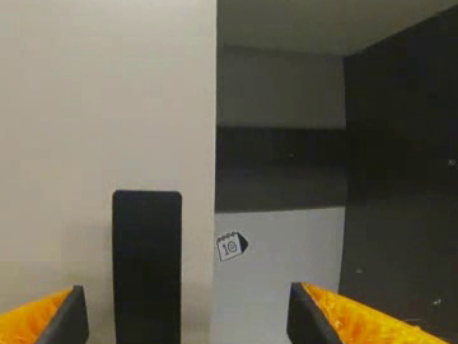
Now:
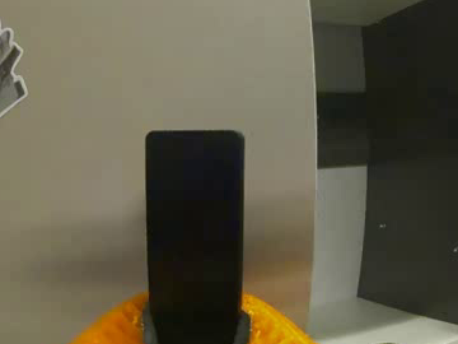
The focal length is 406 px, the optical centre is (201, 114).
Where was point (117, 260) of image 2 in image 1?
hidden
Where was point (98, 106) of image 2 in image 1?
[31, 154]
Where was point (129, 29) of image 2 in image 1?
[64, 71]
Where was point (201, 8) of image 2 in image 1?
[144, 46]
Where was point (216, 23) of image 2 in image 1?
[160, 64]
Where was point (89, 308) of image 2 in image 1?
out of view
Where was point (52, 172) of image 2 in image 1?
out of view
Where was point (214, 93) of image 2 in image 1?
[154, 143]
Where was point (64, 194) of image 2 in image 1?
out of view
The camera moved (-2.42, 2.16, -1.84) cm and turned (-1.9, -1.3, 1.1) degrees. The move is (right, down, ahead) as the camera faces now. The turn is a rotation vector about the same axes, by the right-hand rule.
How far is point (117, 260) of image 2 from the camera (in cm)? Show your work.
In image 1: hidden, so can't triangulate
Depth ≈ 19.5 cm
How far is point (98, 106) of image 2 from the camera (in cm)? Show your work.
In image 1: (31, 154)
Lens distortion: too large to triangulate
Depth ≈ 20.1 cm
